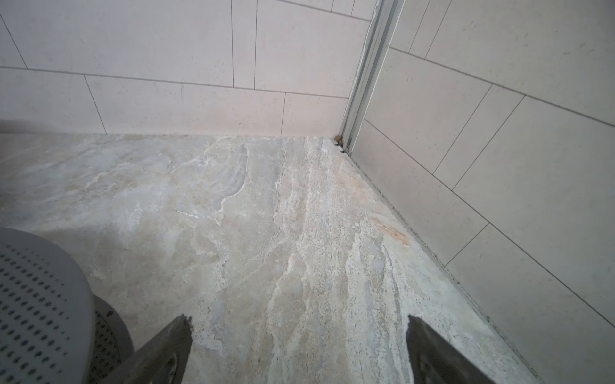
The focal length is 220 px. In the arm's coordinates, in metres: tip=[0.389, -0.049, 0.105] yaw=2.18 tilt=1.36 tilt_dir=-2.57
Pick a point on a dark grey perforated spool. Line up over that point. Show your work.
Dark grey perforated spool: pixel (45, 293)
Going straight down, the gripper lands: below the picture
Gap right in the picture ~ -0.134 m
Gap up in the picture ~ 0.024 m
Picture right, in the arm's axes = (cos(yaw), sin(yaw)) = (cos(2.18), sin(2.18)) = (-0.572, 0.820)
Picture up, in the arm's axes = (-sin(yaw), cos(yaw)) = (-0.820, -0.572)
Move = gap right * picture right + gap up * picture up = -0.134 * (-0.572, 0.820) + 0.024 * (-0.820, -0.572) = (0.057, -0.124) m
New position = tip + move = (0.389, -0.049) + (0.057, -0.124) = (0.446, -0.173) m
Length of the move = sqrt(0.057**2 + (-0.124)**2) = 0.136 m
Lined up before the move (within 0.02 m)? 0.136 >= 0.02, so no
